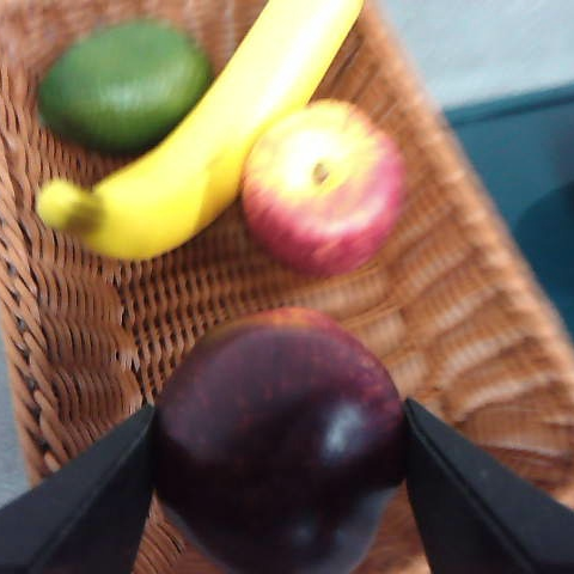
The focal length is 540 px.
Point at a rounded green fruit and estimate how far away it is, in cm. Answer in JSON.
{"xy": [123, 83], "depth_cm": 24.0}
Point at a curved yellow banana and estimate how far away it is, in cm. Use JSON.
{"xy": [207, 136], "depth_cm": 23.7}
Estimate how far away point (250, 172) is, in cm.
22.1
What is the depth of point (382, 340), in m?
0.257
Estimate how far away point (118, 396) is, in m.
0.224
